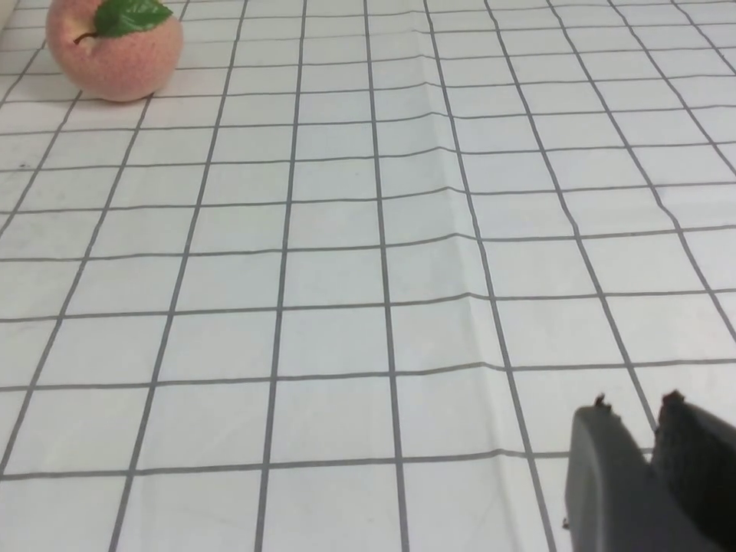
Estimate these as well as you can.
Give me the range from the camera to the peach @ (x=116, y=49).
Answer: 41.1 centimeters
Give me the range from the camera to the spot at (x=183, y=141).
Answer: 41.7 centimeters
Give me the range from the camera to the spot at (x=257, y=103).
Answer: 44.8 centimeters
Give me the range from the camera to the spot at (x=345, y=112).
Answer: 43.7 centimeters
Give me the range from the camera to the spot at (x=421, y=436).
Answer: 26.2 centimeters
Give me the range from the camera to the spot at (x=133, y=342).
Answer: 30.0 centimeters
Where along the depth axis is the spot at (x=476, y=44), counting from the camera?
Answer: 50.1 centimeters
